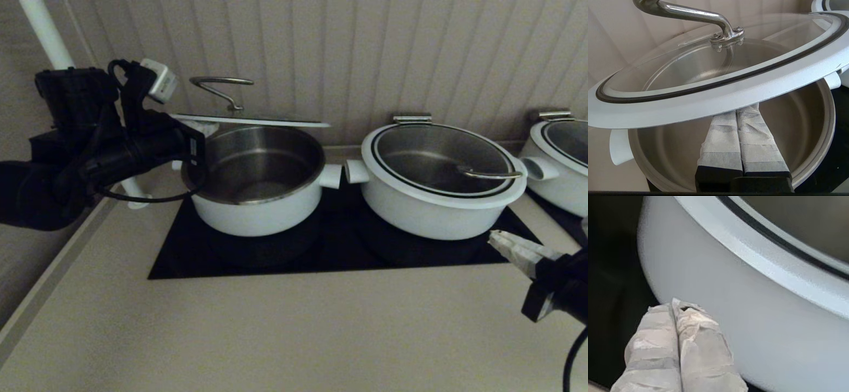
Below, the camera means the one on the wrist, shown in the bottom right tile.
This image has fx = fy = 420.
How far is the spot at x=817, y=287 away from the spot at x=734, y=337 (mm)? 75
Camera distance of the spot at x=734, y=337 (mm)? 293
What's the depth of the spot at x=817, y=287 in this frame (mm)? 240
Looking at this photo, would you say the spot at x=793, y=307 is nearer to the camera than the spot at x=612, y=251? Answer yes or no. Yes.
